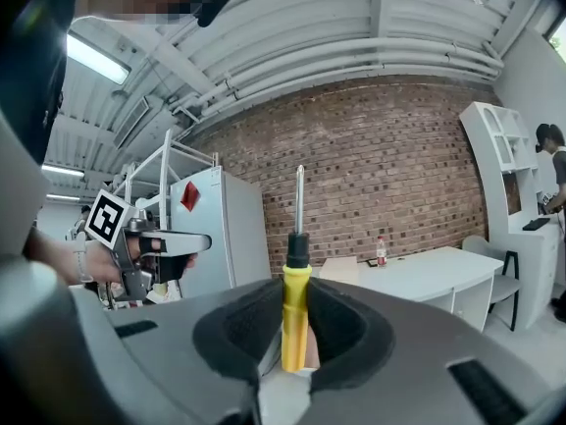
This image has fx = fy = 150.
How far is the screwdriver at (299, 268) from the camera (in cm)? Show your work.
Actual size: about 2.1 cm
Edges: (283, 268), (311, 269)
Apparent size = sqrt((311 - 283)^2 + (269 - 268)^2) = 28 px
Depth = focal length * actual size / apparent size = 150 * 2.1 / 28 = 11.2 cm
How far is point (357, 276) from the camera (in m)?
0.854
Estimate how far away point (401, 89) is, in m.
1.133
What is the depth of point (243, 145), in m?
1.568
